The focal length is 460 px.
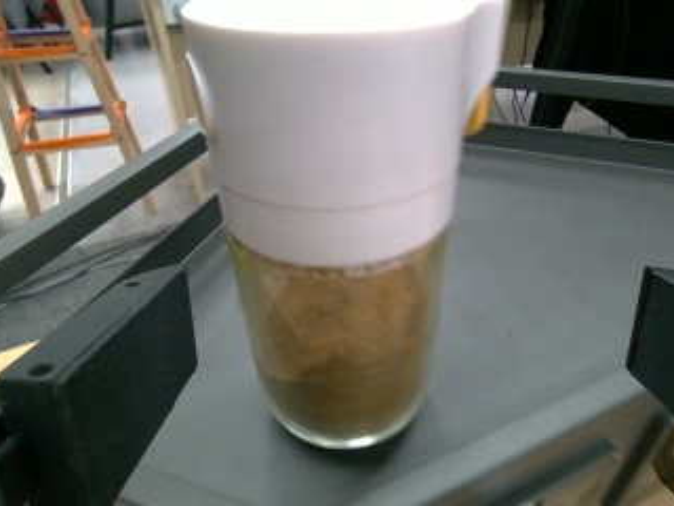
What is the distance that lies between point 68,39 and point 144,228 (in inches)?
25.62

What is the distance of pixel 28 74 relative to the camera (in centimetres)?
260.6

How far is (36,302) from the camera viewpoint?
1353 millimetres

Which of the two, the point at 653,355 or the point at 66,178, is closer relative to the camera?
the point at 653,355

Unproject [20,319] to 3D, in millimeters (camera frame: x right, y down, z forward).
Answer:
(-866, 182, 1301)

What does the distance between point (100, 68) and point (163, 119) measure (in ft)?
2.406

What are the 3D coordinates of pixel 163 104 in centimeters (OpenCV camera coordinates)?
(-91.2, -78.4, 246.2)

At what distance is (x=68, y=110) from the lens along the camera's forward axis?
174.5 cm

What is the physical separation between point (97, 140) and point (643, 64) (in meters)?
1.567

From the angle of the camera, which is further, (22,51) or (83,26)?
(83,26)

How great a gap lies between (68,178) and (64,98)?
2.175 feet

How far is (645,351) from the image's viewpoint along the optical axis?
0.289ft

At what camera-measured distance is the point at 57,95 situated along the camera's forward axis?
2.316m

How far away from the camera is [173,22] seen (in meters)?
1.424

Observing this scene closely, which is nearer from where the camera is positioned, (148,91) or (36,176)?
(36,176)

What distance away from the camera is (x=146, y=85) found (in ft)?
8.887

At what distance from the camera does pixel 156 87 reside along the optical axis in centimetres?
266.4

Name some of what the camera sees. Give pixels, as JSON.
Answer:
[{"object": "dark grey tray", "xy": [597, 243]}, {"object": "white cap", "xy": [338, 262]}]
